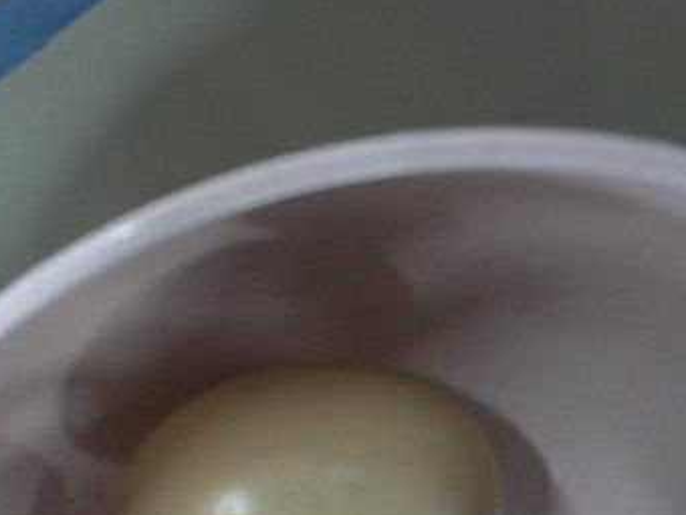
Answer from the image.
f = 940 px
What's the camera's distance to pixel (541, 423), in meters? Roughly 0.164 m.
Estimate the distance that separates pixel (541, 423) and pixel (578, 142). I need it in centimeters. Best guess: 4.8 cm.
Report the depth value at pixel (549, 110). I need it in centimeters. Roughly 15.8 cm from the viewpoint.
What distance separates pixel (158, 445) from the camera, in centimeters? It's roughly 15.4 cm from the lens.
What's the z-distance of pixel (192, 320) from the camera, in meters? About 0.157 m.
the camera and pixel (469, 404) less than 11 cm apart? No
